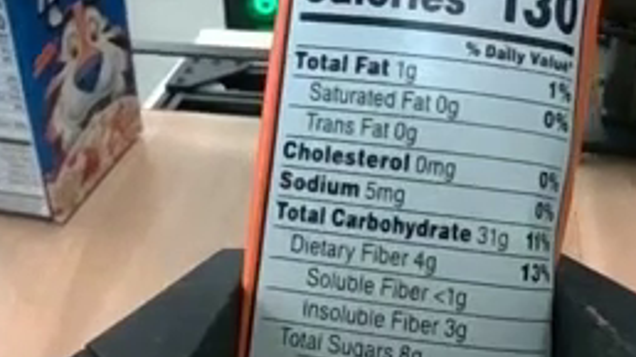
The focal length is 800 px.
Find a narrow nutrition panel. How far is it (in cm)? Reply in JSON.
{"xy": [417, 318], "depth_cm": 8.9}
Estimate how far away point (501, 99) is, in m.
0.091
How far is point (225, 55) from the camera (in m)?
0.717
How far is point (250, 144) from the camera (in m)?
0.343
